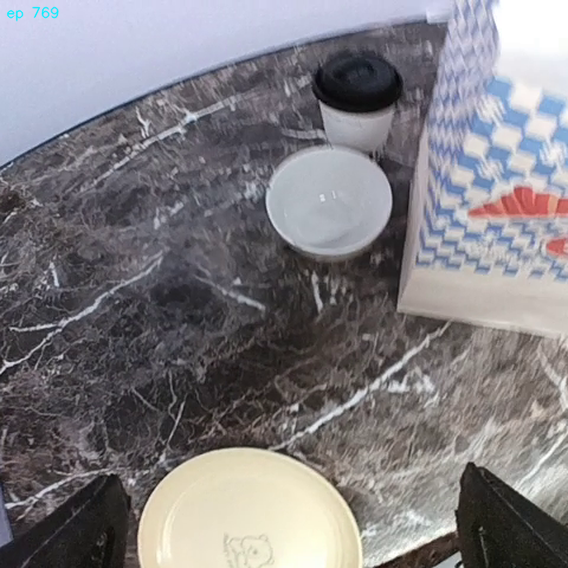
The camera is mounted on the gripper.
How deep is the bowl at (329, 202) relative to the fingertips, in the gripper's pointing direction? ~353 mm
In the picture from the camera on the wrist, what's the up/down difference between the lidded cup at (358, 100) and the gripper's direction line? up: 104 mm
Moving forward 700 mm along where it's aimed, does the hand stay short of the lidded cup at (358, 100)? no
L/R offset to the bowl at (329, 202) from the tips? right: 43 mm
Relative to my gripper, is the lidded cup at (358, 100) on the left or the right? right
